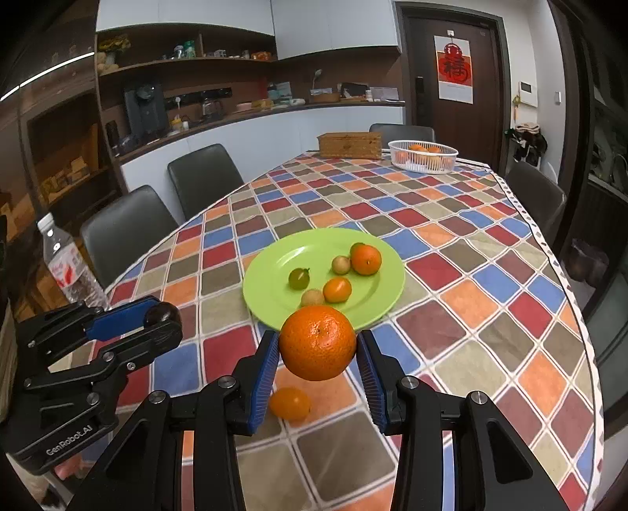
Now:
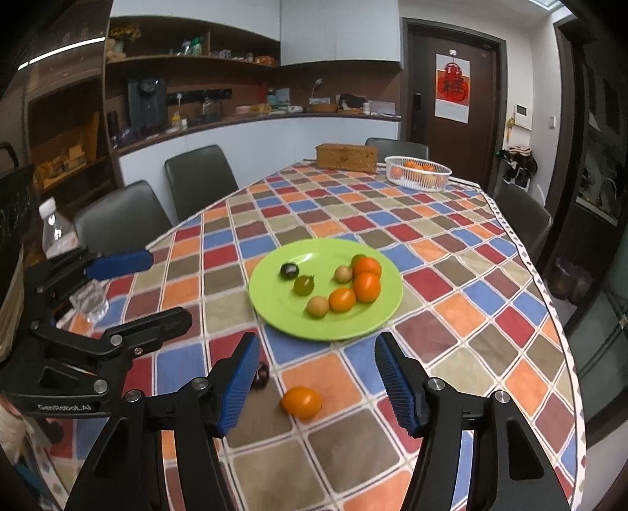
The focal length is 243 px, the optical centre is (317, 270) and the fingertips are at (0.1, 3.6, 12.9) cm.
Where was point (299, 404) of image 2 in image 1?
[287, 405]
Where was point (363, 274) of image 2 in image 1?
[360, 264]
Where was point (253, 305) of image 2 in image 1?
[246, 303]
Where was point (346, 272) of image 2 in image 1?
[343, 262]
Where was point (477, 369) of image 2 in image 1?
[488, 364]
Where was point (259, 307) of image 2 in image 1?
[251, 304]
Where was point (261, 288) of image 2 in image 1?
[255, 285]
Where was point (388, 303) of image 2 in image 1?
[389, 294]
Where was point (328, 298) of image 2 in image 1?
[322, 290]
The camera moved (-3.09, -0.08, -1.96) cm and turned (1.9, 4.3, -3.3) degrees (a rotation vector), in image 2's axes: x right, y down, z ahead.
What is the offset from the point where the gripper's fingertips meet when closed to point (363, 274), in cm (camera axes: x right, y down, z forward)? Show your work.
Match in image 1: (360, 264)
Lens distortion: small
Without the rotation = (360, 264) rotated by (-1.9, -4.3, 3.3) degrees = (341, 274)
Shift in x = 341 − 363 = -22 px
Pixels from centre = 341 − 317 = 24 px
Depth = (focal length × move right − pixels from centre × move ahead) ÷ shift = (243 × (-3.09) − 24 × (-1.96)) ÷ (-22) = (-750.87 − (-47.04)) ÷ (-22) = -703.83 ÷ (-22) = 32.0 cm
Right of the camera = (x − centre x) × depth ÷ focal length = (363 − 317) × 32.0 ÷ 243 = 6.1 cm
Down from the camera = (y − centre y) × depth ÷ focal length = (274 − 270) × 32.0 ÷ 243 = 0.5 cm
From the fingertips = (right, down, depth) − fingertips = (6.1, 0.5, 32.0) − (0.1, 3.6, 12.9) = (6.0, -3.1, 19.1) cm
Between the fingers? no
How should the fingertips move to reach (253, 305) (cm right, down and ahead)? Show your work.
Match in image 1: (246, 303)
Lens distortion: small
Without the rotation = (246, 303) rotated by (-1.9, -4.3, 3.3) degrees = (223, 307)
Shift in x = 223 − 253 = -30 px
Pixels from centre = 223 − 317 = -94 px
Depth = (focal length × move right − pixels from centre × move ahead) ÷ shift = (243 × (-3.09) − (-94) × (-1.96)) ÷ (-30) = (-750.87 − 184.24) ÷ (-30) = -935.11 ÷ (-30) = 31.2 cm
Right of the camera ≈ -8.5 cm
Down from the camera ≈ 4.6 cm
From the fingertips = (right, down, depth) − fingertips = (-8.5, 4.6, 31.2) − (0.1, 3.6, 12.9) = (-8.6, 1.0, 18.3) cm
Between the fingers? no
